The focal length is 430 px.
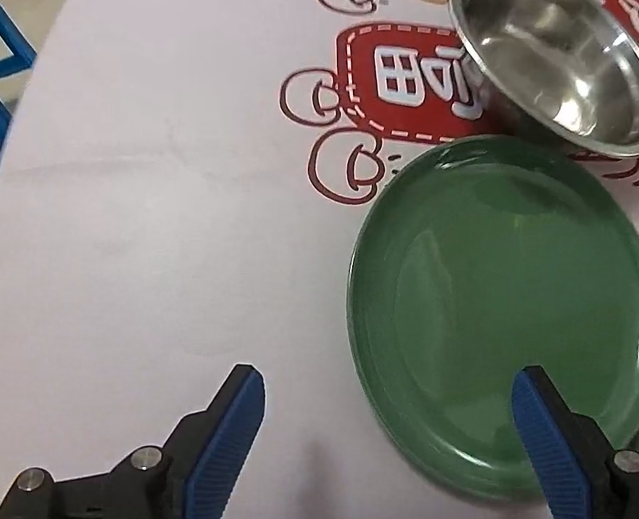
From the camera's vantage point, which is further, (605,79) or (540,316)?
(605,79)

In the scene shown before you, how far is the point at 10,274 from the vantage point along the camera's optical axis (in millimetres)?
176

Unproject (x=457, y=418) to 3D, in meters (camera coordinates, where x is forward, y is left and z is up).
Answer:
(0.175, -0.060, -0.071)

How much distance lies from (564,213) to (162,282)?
207 millimetres

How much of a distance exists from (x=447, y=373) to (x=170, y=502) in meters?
0.139

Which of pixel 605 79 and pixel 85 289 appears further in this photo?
pixel 605 79

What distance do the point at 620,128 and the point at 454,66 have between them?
0.365ft

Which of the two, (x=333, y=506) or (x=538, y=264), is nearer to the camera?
(x=333, y=506)

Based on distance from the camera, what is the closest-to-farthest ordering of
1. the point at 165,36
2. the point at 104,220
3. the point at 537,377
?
1. the point at 537,377
2. the point at 104,220
3. the point at 165,36

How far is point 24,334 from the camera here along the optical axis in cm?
17.0

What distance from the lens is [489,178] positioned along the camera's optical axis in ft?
0.662

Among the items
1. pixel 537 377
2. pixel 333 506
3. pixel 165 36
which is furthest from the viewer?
pixel 165 36

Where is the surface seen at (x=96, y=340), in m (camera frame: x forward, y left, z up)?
(0.174, 0.101, -0.035)

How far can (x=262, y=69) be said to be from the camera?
8.70 inches

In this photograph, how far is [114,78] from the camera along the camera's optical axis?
0.211m

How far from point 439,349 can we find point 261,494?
3.97 inches

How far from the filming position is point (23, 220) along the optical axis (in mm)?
184

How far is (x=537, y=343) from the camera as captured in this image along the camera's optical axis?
0.189 metres

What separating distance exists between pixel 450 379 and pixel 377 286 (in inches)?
2.11

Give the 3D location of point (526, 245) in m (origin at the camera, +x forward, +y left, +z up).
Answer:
(0.202, -0.104, 0.007)

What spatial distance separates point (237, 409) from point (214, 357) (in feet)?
0.265

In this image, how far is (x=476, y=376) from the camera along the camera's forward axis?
0.181 metres

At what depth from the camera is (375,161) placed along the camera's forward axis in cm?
21.2
